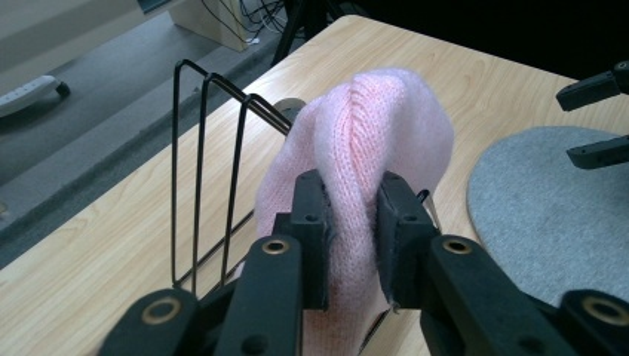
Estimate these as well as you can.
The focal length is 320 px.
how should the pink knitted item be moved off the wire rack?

lift it slowly and gently so the knit doesn't snag on the wires.

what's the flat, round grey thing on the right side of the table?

it looks like a felt-like mat.

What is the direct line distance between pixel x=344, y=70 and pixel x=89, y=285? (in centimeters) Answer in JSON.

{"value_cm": 39.1}

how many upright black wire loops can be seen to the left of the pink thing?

three loops

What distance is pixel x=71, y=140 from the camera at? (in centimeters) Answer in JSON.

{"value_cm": 128.9}

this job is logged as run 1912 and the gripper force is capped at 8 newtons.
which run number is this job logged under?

it's logged as run 1912.

